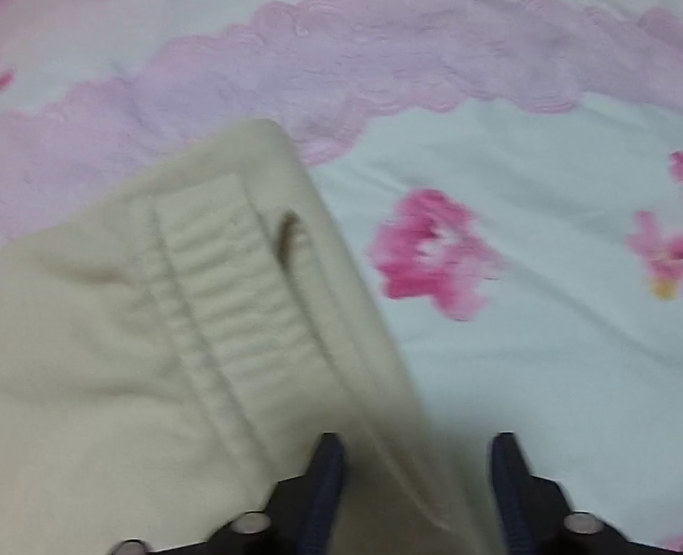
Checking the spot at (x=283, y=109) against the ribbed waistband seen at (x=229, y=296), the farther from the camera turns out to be the spot at (x=283, y=109).
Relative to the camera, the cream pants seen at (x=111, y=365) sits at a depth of 0.139 m.
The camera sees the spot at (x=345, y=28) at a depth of 0.241 m.
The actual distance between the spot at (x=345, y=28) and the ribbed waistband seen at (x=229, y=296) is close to 0.197 m.
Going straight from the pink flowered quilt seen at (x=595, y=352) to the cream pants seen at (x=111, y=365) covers 0.210 m.
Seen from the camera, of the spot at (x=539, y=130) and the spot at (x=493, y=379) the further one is the spot at (x=539, y=130).
